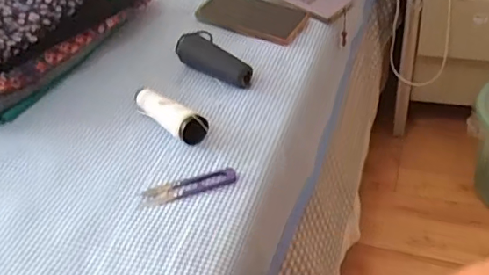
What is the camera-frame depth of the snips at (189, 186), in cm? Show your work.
Opposite edges: (141, 200), (237, 175)
True span parallel to the image plane ≈ 10.5 cm
Span in pixels = √((237 - 141)² + (200 - 175)²) = 99 px
Focal length ≈ 500 px
Depth = focal length · true span / span in pixels = 500 · 10.5 / 99 = 53.0 cm
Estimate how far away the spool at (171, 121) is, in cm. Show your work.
Opposite edges: (135, 96), (206, 137)
True span parallel to the image plane ≈ 9.5 cm
Span in pixels = √((206 - 135)² + (137 - 96)²) = 82 px
Depth = focal length · true span / span in pixels = 500 · 9.5 / 82 = 57.9 cm
